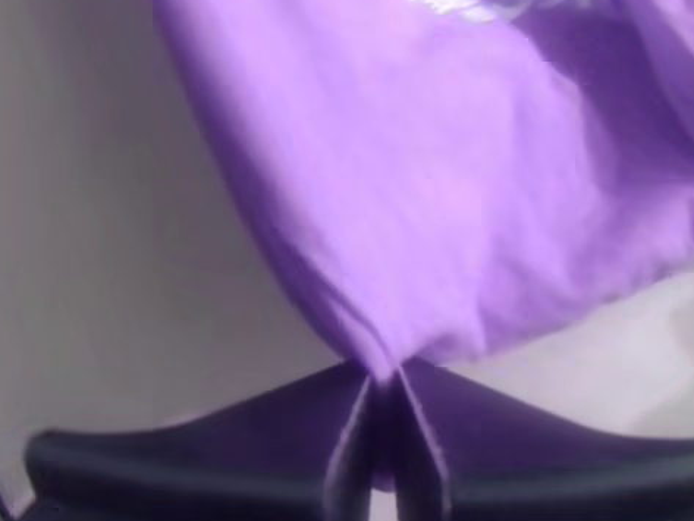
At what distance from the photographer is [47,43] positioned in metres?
0.198

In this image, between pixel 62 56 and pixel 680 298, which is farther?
pixel 62 56

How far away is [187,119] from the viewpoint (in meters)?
0.188

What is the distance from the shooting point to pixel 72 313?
0.630ft

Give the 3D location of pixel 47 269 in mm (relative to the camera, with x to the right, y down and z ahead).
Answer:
(-132, 5, 194)

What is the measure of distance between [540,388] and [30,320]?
216mm

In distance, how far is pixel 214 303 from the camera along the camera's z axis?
18.5cm

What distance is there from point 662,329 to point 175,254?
19.0 cm

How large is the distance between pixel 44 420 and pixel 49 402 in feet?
0.034

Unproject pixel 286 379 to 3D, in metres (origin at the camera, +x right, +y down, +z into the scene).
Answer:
(-0.022, 0.044, 0.181)

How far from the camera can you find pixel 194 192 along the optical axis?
0.187 meters

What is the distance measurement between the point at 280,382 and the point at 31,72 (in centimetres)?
18.8

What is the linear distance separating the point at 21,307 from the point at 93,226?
0.057m

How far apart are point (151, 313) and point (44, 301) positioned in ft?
0.189

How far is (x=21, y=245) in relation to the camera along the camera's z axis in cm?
19.6

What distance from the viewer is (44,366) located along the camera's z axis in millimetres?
194

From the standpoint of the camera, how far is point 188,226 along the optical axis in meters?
0.187

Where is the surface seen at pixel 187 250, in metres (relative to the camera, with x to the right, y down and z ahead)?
(-0.061, -0.003, 0.186)

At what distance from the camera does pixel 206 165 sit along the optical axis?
186 millimetres
